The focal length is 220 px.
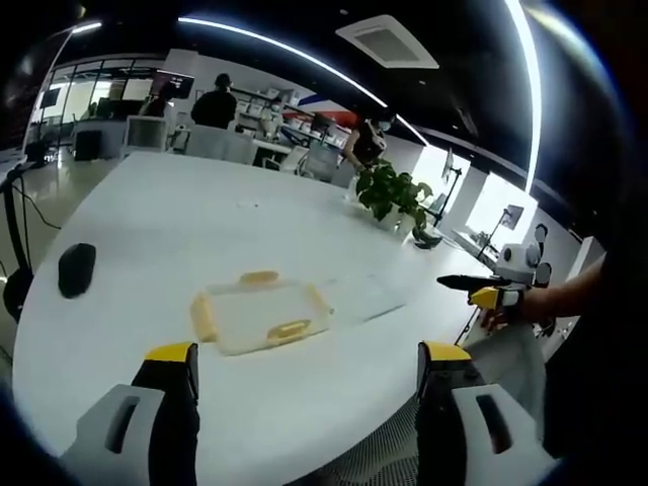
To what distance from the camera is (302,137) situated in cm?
436.0

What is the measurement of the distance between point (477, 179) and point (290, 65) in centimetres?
541.1

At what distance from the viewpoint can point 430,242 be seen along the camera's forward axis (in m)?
0.987

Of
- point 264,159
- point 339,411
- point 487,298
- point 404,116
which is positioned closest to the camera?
point 339,411

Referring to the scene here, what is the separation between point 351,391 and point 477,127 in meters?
5.485

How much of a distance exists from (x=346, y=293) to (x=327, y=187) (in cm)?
99.9

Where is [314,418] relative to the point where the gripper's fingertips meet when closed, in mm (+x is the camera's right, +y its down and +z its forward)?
(-1, 126, 42)

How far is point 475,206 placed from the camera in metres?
4.269

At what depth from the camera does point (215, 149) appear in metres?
1.207

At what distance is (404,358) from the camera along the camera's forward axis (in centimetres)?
28.5

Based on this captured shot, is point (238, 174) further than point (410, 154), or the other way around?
point (410, 154)

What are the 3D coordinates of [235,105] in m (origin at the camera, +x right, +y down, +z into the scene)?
(-0.979, -1.648, 2.011)

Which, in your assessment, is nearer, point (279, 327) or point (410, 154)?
point (279, 327)

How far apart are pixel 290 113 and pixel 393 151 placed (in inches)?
131.18

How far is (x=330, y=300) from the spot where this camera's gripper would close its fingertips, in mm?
236

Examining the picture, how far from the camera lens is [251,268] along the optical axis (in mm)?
349

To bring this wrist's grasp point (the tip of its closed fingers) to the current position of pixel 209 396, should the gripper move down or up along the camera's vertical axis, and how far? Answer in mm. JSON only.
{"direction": "down", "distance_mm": 93}

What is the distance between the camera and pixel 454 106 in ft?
10.346

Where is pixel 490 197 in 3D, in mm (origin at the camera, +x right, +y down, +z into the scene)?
(4273, -1172, 3952)

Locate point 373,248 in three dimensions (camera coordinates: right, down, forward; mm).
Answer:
(170, 10, 654)

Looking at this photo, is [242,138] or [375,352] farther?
[242,138]

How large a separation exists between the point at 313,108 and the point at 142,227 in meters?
5.859

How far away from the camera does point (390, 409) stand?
0.642 feet

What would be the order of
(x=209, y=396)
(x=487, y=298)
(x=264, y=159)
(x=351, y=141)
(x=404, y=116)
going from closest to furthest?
1. (x=209, y=396)
2. (x=487, y=298)
3. (x=351, y=141)
4. (x=264, y=159)
5. (x=404, y=116)

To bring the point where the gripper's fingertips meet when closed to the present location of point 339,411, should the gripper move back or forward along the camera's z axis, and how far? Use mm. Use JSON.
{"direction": "forward", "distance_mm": 57}

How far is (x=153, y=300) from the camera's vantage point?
0.676ft

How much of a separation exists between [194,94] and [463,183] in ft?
22.232
